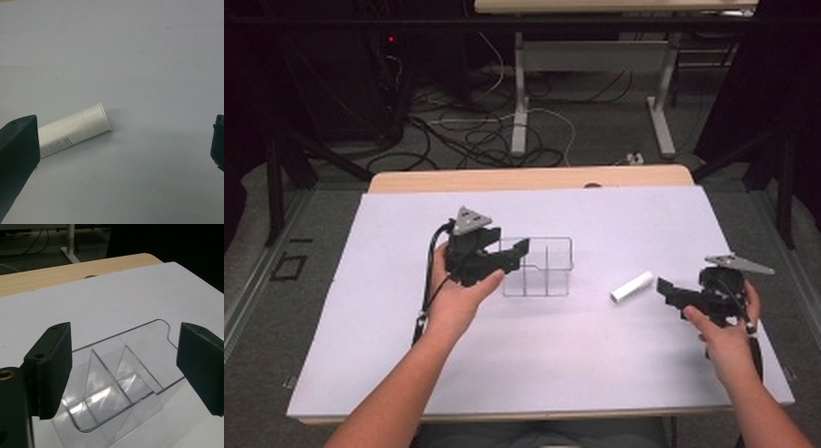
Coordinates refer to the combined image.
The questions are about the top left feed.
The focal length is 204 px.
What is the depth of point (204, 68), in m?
0.20
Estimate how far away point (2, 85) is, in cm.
24.7
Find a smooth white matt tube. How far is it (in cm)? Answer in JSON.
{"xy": [72, 130], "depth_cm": 16.3}
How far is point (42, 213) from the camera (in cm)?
15.1
